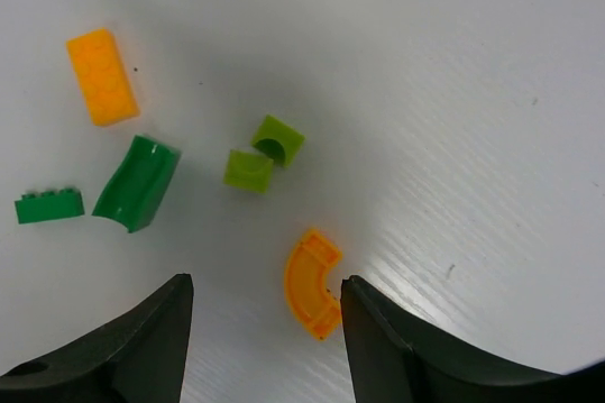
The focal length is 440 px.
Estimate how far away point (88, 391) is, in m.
0.063
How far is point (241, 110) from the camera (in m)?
0.169
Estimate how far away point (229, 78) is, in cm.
16.7
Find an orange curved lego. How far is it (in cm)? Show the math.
Position in the image: (314, 255)
Edge pixels: (311, 333), (313, 229)
Apparent span = √((313 − 311)² + (333 − 229)²) = 104 px
Real span ≈ 4.2 cm
Distance from the camera = focal length × real span / apparent span = 440 × 4.2 / 104 = 17.8 cm
